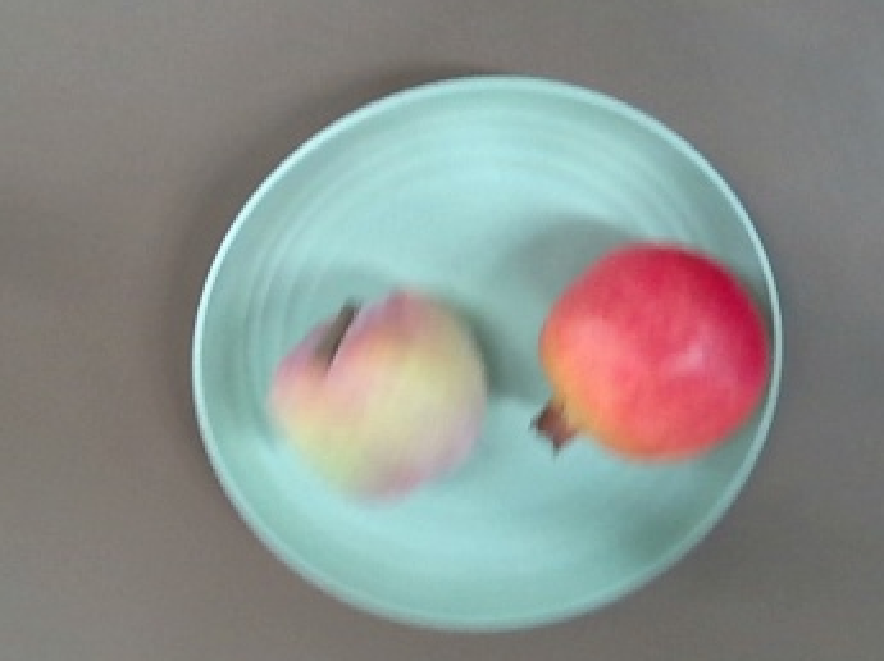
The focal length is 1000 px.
> What's the red fruit at column 657, row 336's width?
0.078 m
> The green plate at column 475, row 190 to the red fruit at column 657, row 336, how far?
0.090 m
